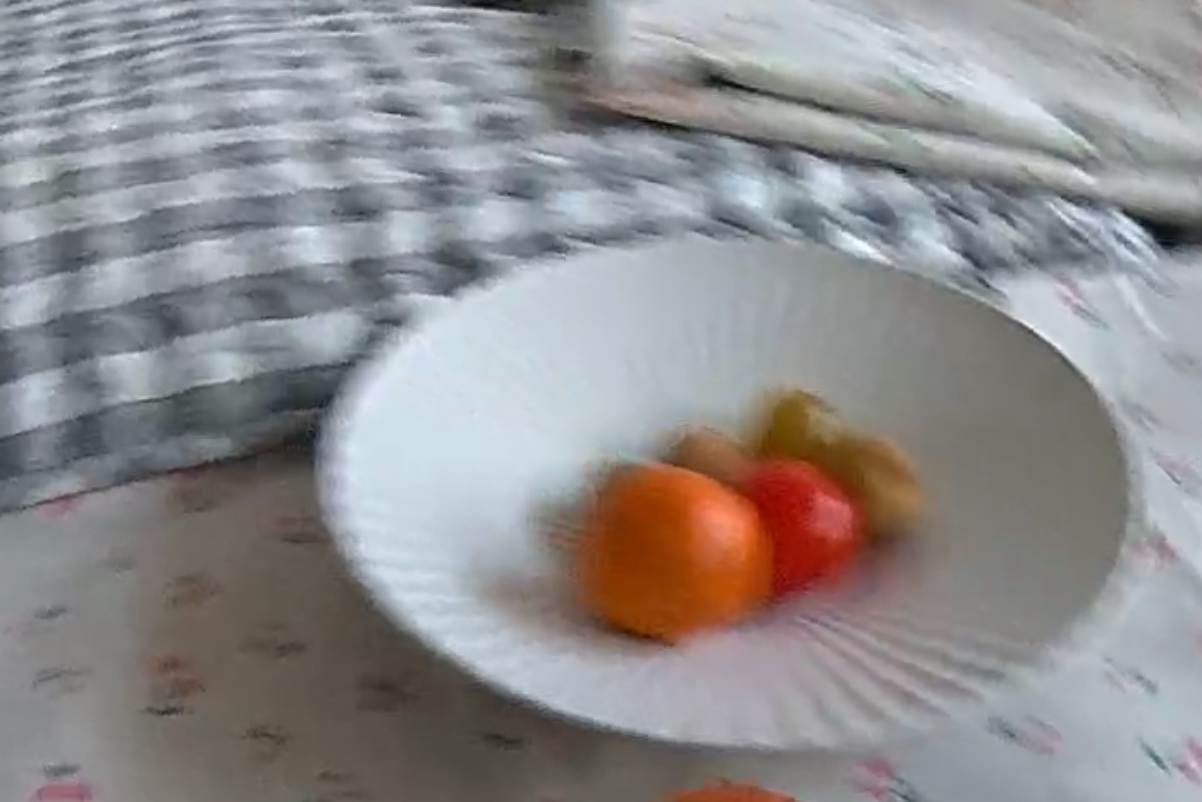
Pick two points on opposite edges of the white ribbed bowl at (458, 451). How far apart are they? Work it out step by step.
True size ≈ 20.9 cm
Opposite edges: (322, 439), (1125, 546)
Size in the image = √((1125 − 322)² + (546 − 439)²) = 810 px
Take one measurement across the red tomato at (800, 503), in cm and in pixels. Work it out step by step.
True size ≈ 3.3 cm
Opposite edges: (788, 458), (823, 580)
Size in the image = √((823 − 788)² + (580 − 458)²) = 127 px
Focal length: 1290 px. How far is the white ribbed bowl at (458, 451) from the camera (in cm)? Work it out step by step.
Distance = focal length × true size / size in the image = 1290 × 20.9 / 810 = 33.3 cm
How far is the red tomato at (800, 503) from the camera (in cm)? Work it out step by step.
Distance = focal length × true size / size in the image = 1290 × 3.3 / 127 = 33.5 cm
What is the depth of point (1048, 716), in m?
0.321
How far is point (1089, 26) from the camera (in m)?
0.566
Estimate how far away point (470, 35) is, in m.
0.539
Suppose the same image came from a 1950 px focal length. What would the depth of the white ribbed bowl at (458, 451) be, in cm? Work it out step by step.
Distance = focal length × true size / size in the image = 1950 × 20.9 / 810 = 50.3 cm
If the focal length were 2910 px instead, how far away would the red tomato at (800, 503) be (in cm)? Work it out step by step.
Distance = focal length × true size / size in the image = 2910 × 3.3 / 127 = 75.6 cm
